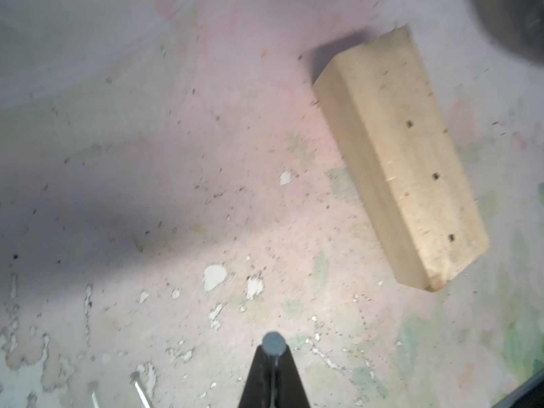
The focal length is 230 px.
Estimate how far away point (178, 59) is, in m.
0.18
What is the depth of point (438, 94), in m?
0.24
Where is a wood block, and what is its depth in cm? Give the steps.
Position in the image: (373, 89)
Opposite edges: (356, 46), (447, 281)
Size in the image = √((447 - 356)² + (281 - 46)²) = 252 px
Real size ≈ 19.4 cm
Depth = focal length × real size / size in the image = 230 × 19.4 / 252 = 17.7 cm
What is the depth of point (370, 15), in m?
0.22
